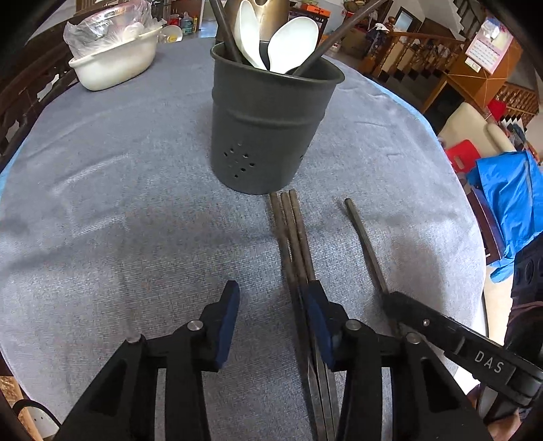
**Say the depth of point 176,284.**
11.9 centimetres

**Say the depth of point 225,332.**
8.1 centimetres

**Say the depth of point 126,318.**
10.1 centimetres

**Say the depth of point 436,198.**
22.7 centimetres

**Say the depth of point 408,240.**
17.8 centimetres

